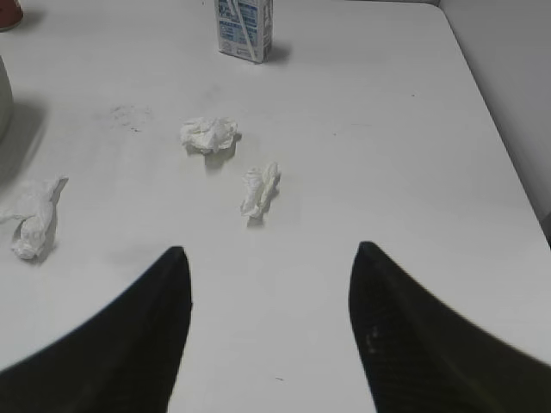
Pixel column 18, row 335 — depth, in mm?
324 mm
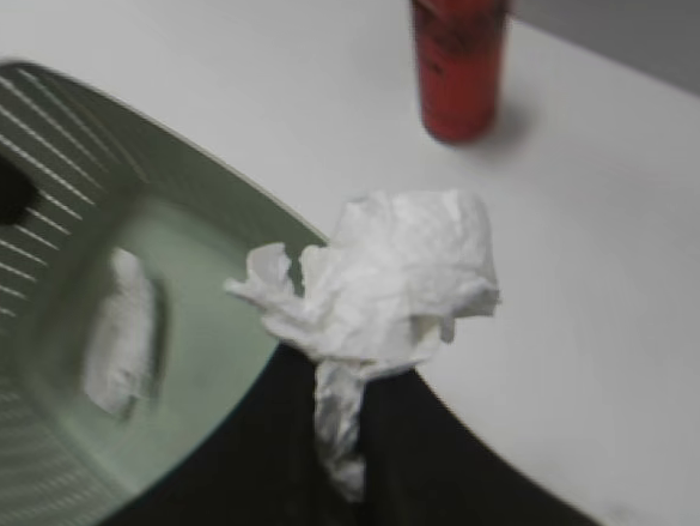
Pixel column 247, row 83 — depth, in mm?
420 mm
